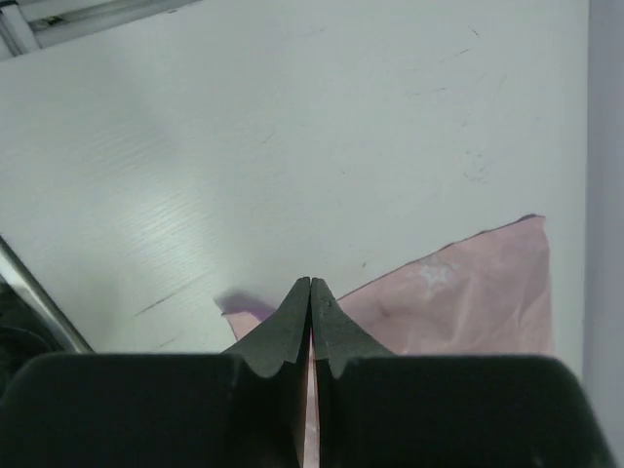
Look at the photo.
Checking: how far is the surface at (297,75) from my camera right now? [centimetres] Return JSON.
Answer: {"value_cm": 34.3}
Checking: how far is the surface at (292,91) from my camera right now? [centimetres] Return JSON.
Answer: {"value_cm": 34.4}
Checking: how far is the surface at (568,167) from my camera right now? [centimetres] Return JSON.
Answer: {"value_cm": 55.1}
Checking: how far is the surface at (225,152) from my camera right now? [centimetres] Return JSON.
Answer: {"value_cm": 33.3}
Checking: how far is the surface at (295,198) from my camera right now? [centimetres] Return JSON.
Answer: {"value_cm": 37.2}
